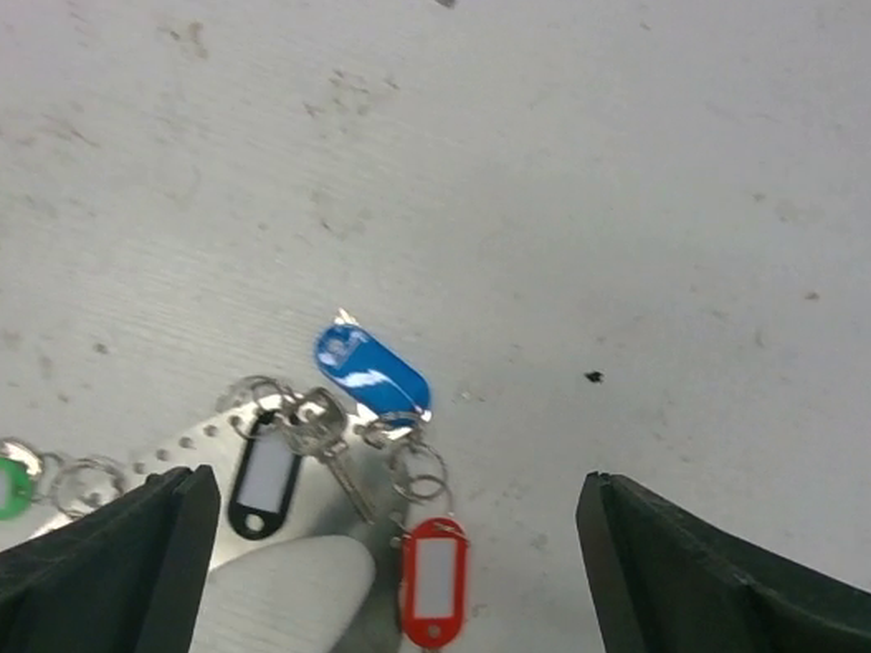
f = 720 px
1. From the blue-tagged key @ <359, 362>, is the red-tagged key @ <437, 543> down or up in the frame?
down
2. For the gripper to distance itself from the blue-tagged key @ <359, 362>, does it need to move left or right?
right
3. If the gripper moves right, does it get farther from the red-tagged key @ <437, 543>?
no
